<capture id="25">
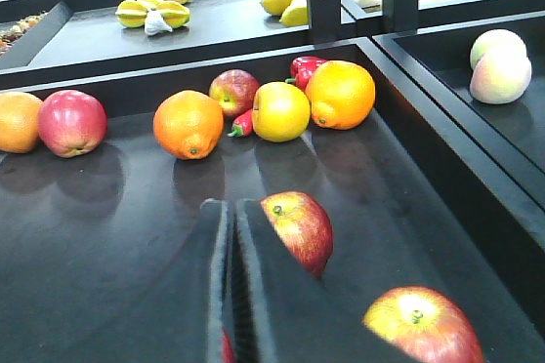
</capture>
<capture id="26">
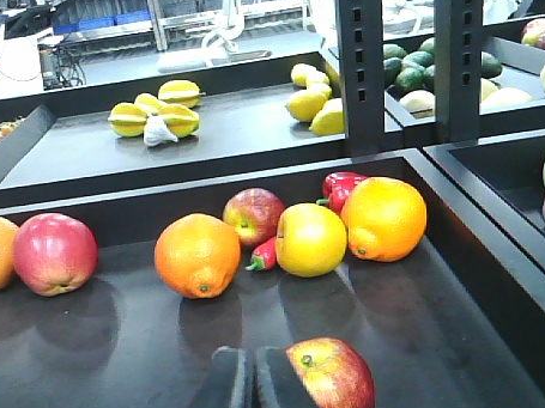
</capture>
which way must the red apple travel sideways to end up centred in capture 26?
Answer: Right
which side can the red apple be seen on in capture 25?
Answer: Left
